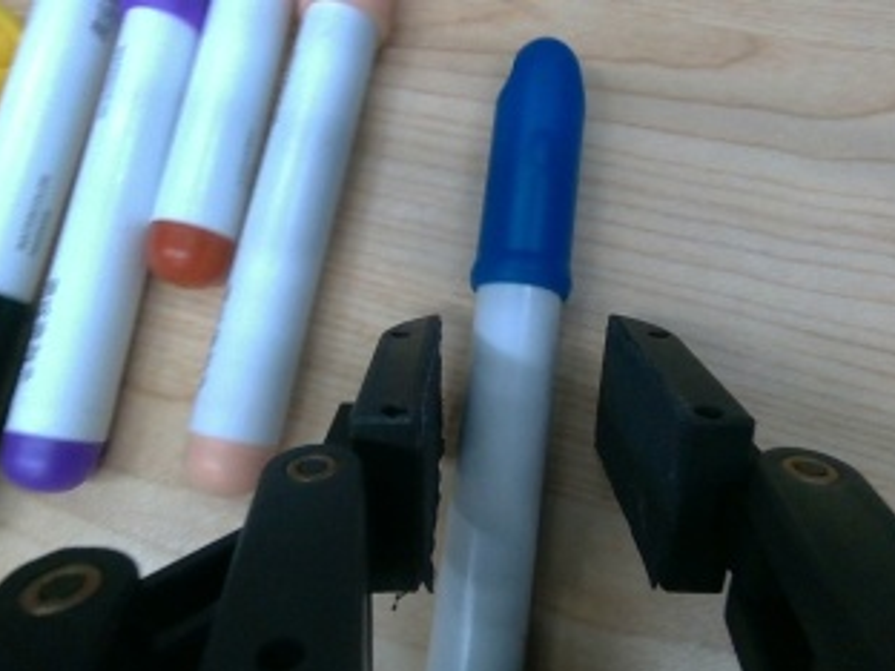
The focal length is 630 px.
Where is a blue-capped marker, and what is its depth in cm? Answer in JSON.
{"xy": [517, 276], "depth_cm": 9.0}
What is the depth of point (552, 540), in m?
0.108
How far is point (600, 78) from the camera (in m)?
0.123
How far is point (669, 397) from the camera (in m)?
0.071
